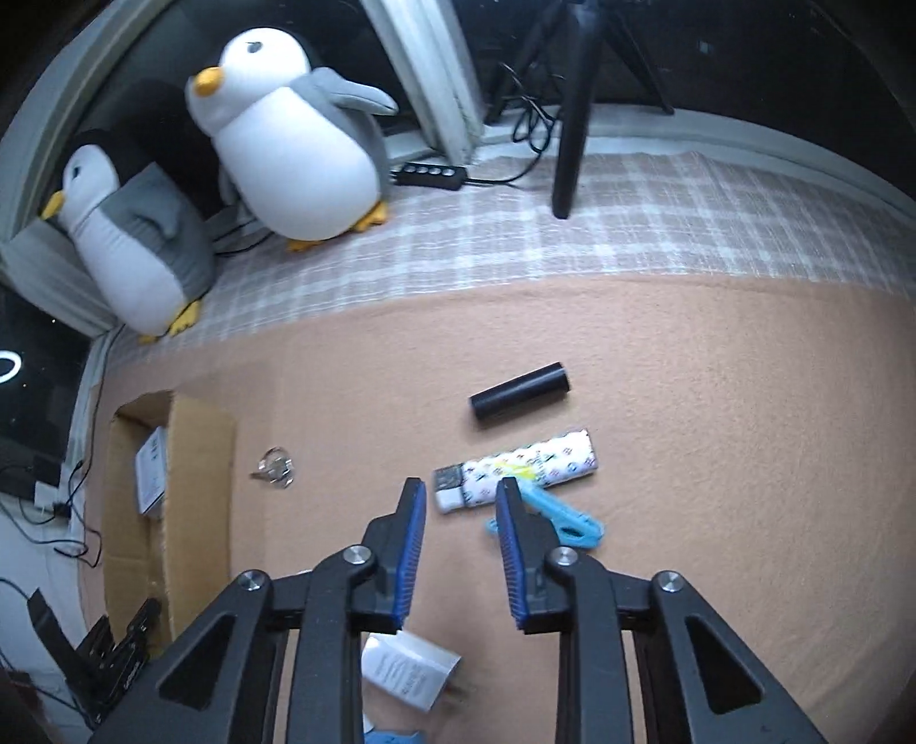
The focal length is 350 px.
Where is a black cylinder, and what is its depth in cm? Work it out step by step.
Pixel: (520, 394)
Opposite edges: (471, 409), (567, 375)
Size in pixels = √((567 − 471)² + (409 − 375)²) = 102 px
Actual size ≈ 5.2 cm
Depth = focal length × actual size / size in pixels = 350 × 5.2 / 102 = 17.8 cm
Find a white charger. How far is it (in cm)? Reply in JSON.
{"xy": [410, 670], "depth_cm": 13.8}
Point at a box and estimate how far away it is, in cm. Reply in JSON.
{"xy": [198, 458], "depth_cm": 19.4}
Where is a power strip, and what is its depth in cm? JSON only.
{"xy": [430, 172], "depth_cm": 26.4}
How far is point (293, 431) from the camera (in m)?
0.225
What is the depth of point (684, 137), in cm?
21.8
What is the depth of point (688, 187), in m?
0.208
